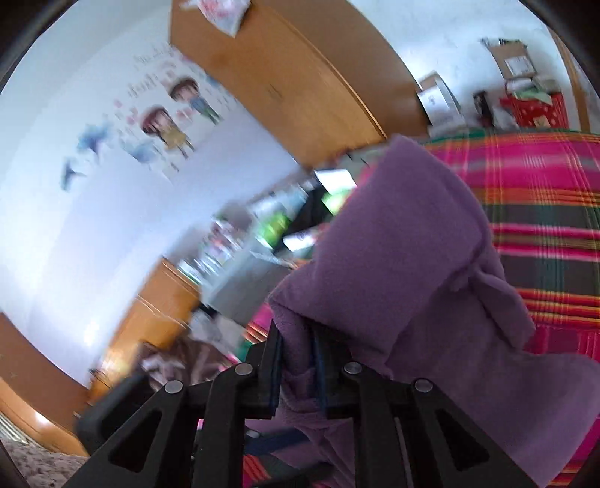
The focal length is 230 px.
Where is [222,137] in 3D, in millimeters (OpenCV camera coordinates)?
(-485, -807, 1269)

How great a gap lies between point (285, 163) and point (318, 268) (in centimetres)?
155.9

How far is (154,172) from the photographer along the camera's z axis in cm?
113.7

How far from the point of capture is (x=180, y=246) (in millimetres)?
1307

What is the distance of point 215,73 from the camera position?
1023 mm

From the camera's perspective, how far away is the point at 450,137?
31.1 centimetres

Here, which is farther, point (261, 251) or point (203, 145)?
point (203, 145)

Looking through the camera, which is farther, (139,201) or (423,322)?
(139,201)

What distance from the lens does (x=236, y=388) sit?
65 mm

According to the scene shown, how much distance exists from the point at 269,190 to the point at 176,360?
117.5 cm

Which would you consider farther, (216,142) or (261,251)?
(216,142)

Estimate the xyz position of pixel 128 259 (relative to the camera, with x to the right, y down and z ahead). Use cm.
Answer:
(-105.6, -2.6, 115.6)

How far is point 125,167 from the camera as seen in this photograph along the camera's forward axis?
1.036m

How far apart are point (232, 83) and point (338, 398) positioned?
1567 mm

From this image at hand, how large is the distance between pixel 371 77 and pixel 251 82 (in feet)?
2.163

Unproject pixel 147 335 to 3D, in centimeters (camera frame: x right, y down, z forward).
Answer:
(-91.0, 43.7, 112.5)

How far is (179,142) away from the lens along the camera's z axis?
1.158 m

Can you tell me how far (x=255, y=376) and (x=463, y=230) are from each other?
0.124 meters

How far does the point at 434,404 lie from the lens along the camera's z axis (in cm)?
5.3

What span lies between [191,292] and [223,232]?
391 millimetres

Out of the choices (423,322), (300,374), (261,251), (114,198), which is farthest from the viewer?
(114,198)

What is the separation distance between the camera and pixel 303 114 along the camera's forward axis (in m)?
1.005

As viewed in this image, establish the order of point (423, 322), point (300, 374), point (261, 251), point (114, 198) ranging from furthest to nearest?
point (114, 198) > point (261, 251) > point (423, 322) > point (300, 374)
